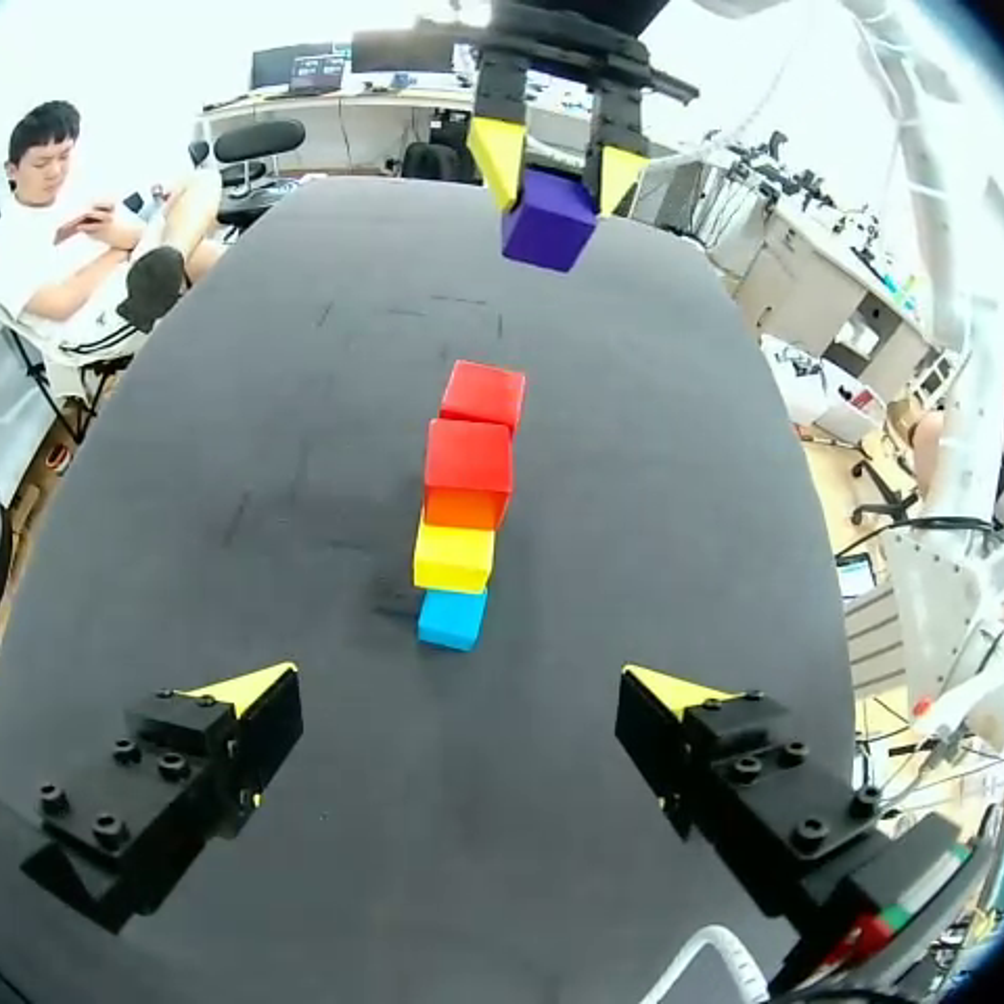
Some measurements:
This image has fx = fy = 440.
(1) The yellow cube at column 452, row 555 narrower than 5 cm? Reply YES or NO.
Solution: YES
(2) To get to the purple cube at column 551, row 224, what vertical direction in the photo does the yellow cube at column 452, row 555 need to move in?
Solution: Up
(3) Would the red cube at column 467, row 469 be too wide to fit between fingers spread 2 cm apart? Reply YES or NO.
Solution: YES
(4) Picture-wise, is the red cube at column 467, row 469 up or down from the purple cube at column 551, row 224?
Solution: Down
